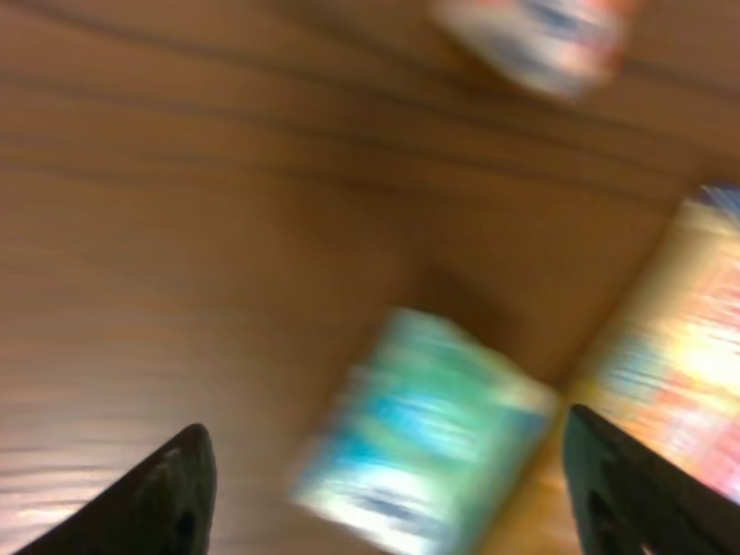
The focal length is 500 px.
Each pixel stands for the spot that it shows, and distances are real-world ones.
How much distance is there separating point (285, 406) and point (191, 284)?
5.6cm

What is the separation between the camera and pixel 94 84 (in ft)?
0.560

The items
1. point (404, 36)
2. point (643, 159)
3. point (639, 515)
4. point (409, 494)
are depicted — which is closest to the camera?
point (639, 515)

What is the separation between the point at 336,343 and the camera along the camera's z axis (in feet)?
0.622

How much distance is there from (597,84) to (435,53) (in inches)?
2.77

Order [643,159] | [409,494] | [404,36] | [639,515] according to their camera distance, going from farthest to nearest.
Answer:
[643,159], [404,36], [409,494], [639,515]

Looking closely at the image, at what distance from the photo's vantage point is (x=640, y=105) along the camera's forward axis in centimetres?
20.9

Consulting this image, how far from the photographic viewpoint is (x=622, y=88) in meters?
0.207

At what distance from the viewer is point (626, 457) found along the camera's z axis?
0.072 m

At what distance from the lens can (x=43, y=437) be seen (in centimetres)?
17.2

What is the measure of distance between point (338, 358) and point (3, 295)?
0.116 m

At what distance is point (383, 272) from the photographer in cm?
19.2

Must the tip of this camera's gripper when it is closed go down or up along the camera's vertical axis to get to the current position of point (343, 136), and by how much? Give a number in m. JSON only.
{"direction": "up", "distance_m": 0.087}

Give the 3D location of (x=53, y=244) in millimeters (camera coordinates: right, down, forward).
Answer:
(-108, -11, 170)

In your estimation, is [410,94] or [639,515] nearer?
[639,515]

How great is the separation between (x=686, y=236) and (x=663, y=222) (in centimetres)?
1.1

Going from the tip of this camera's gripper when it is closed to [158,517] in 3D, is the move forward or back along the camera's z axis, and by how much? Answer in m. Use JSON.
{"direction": "back", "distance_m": 0.023}

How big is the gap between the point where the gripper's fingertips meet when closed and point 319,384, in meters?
0.096

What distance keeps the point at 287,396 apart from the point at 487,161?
120 mm

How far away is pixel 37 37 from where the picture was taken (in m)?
0.167

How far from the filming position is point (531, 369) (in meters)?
0.204

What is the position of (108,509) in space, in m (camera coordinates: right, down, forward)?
(-0.034, 0.030, 0.065)

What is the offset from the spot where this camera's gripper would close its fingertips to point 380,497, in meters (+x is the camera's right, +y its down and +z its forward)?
(0.003, 0.037, 0.069)

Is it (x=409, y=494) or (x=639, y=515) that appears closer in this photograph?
(x=639, y=515)

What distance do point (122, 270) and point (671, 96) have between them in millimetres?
232

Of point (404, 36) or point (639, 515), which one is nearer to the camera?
point (639, 515)

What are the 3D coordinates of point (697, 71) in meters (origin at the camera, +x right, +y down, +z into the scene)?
(0.142, -0.089, 0.213)
